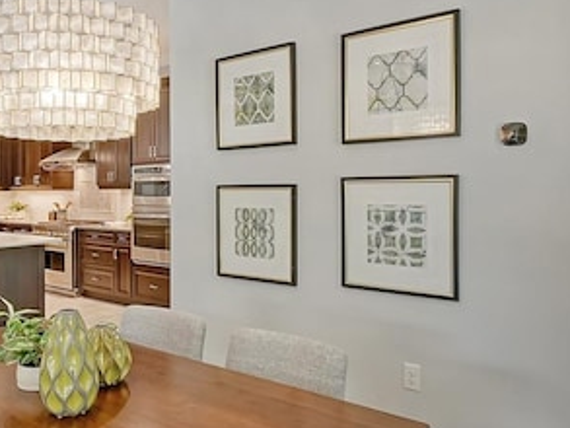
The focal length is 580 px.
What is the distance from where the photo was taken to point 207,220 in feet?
11.4

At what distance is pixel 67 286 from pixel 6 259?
200 centimetres

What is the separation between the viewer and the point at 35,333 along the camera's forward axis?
1.71 m

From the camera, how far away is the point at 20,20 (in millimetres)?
1749

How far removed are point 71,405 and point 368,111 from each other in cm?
191

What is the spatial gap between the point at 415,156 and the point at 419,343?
0.84 metres

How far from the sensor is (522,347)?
255cm

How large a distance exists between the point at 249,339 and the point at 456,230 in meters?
1.03

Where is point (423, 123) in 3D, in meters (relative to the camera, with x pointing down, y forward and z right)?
(-0.41, 2.69, 0.58)

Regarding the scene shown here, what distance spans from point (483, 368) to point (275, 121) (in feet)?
4.95

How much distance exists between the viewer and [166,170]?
19.5 ft

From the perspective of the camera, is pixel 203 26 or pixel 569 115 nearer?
pixel 569 115

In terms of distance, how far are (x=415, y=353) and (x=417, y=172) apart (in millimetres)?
813

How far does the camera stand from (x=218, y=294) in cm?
346

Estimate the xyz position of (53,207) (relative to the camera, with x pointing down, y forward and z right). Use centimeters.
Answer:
(-10, 838, -356)

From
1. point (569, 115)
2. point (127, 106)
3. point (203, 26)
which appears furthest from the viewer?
point (203, 26)

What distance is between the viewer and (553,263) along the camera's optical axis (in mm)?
2474

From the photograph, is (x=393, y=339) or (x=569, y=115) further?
(x=393, y=339)

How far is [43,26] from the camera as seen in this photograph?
1.74m

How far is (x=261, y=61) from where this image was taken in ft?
10.4

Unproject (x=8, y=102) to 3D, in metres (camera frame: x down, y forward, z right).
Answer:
(-0.39, 1.86, -0.96)

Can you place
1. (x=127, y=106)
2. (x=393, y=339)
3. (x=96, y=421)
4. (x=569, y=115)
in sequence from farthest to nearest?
1. (x=393, y=339)
2. (x=569, y=115)
3. (x=127, y=106)
4. (x=96, y=421)
